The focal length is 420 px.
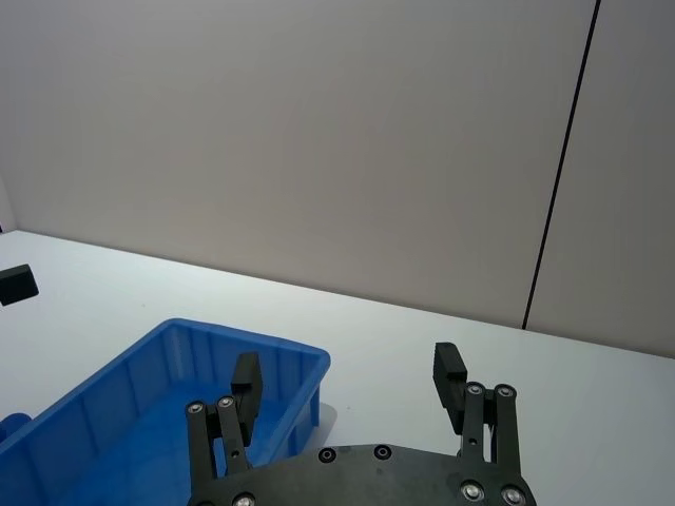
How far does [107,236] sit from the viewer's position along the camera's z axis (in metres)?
0.779

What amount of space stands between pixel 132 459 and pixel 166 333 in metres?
0.113

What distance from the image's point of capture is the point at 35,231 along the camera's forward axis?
0.854 meters

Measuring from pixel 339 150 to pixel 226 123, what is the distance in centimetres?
17.8

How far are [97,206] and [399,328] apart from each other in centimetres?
59.3

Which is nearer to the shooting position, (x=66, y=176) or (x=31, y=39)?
(x=31, y=39)

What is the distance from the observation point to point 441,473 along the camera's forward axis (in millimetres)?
99

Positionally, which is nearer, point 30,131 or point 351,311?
point 351,311

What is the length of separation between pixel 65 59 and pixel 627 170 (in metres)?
0.813

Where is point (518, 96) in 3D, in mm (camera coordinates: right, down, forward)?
(202, -174, 457)

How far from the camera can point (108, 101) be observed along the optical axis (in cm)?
66.3

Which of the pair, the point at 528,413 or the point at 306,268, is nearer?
the point at 528,413

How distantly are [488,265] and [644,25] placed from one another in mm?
290

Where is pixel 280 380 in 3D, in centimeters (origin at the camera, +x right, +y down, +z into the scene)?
(-5.3, 12.1, 39.6)

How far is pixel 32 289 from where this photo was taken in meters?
0.231

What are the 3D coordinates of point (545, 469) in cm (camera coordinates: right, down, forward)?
(17.7, 18.2, 34.6)

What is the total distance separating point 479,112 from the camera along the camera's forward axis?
477mm

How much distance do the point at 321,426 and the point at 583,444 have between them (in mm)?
238

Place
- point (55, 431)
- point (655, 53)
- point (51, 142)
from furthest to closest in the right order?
1. point (51, 142)
2. point (655, 53)
3. point (55, 431)

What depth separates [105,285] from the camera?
635 millimetres

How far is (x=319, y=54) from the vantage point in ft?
1.711

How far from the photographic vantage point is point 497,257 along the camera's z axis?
0.528m

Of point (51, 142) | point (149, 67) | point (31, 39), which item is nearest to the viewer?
point (149, 67)
